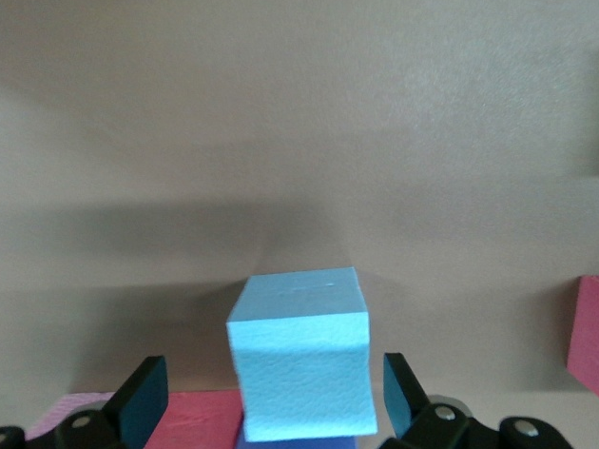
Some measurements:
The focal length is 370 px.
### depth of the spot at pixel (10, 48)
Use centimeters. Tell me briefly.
Looks like 19.4 centimeters.

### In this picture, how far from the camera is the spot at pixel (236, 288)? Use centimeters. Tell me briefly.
Estimated at 21.3 centimeters.

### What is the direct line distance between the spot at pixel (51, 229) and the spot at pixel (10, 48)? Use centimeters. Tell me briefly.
Looks like 9.8 centimeters.

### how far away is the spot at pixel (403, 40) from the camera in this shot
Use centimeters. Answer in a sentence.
It's roughly 18.4 centimeters from the lens.

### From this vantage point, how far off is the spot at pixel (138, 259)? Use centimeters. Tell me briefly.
Maybe 21.2 centimeters.

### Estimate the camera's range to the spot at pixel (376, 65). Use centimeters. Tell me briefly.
Close to 18.7 centimeters.

